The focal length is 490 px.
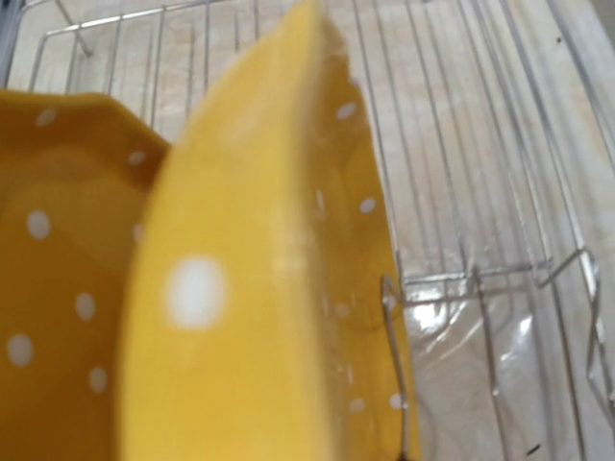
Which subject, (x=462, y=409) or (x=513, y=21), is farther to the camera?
(x=513, y=21)

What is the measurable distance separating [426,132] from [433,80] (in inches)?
1.44

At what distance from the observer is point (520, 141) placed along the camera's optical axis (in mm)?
257

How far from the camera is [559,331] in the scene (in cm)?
22.1

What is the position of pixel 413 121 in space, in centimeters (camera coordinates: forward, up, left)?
(26.9, 6.2, -6.3)

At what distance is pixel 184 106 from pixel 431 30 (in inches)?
6.38

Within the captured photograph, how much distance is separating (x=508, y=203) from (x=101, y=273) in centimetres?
20.0

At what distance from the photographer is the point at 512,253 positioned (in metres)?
0.237

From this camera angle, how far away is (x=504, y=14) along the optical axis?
289 millimetres

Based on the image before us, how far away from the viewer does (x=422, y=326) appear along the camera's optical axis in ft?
0.757

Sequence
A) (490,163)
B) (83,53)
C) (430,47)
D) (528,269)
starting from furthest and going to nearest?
(83,53) → (430,47) → (490,163) → (528,269)

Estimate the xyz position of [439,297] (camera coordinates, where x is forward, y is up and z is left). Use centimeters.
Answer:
(23.4, -3.3, -6.7)

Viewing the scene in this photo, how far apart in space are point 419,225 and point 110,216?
0.154m

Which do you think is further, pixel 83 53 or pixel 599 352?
pixel 83 53

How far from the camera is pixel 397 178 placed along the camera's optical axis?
0.849ft

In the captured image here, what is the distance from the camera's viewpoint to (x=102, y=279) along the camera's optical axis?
14.4cm

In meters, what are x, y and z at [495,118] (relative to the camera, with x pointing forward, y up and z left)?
(0.264, 0.064, -0.109)

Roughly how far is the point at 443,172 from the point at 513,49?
0.100m

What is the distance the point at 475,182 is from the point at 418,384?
109 mm

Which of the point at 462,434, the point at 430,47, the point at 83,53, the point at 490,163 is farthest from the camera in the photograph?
the point at 83,53

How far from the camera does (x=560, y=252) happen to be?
0.234 m

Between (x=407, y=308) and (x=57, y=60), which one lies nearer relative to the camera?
(x=407, y=308)

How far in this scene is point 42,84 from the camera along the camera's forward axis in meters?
0.317
